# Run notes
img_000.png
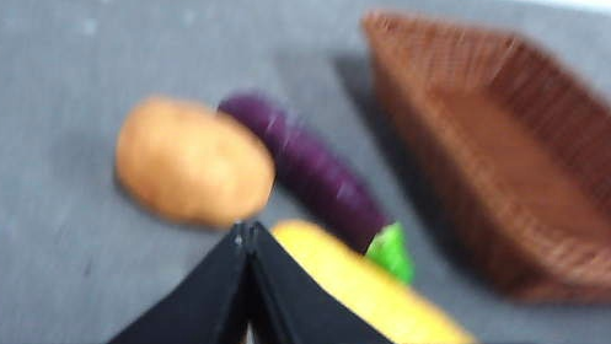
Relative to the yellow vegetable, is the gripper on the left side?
Yes.
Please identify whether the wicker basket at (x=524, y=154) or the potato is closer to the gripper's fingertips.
potato
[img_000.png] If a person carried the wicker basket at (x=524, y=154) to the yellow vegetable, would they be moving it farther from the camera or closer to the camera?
closer
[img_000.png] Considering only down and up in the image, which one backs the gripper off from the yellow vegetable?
up
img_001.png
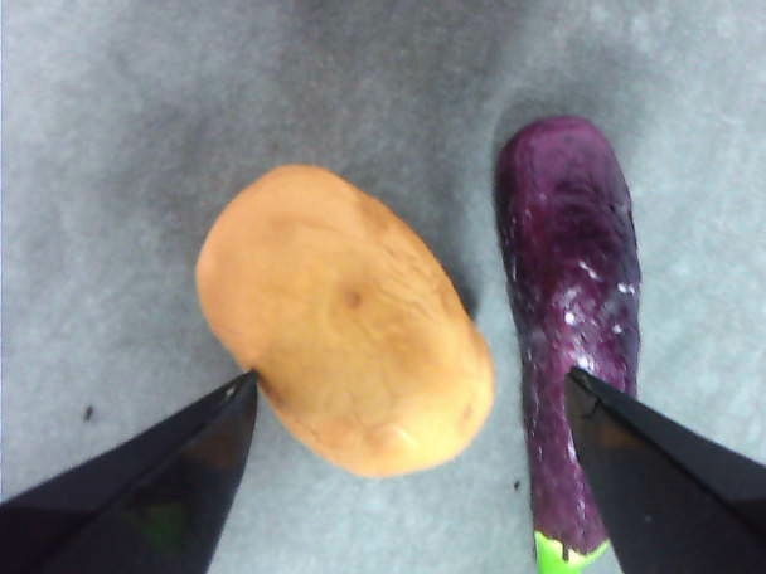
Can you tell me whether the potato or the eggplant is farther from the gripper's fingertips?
eggplant
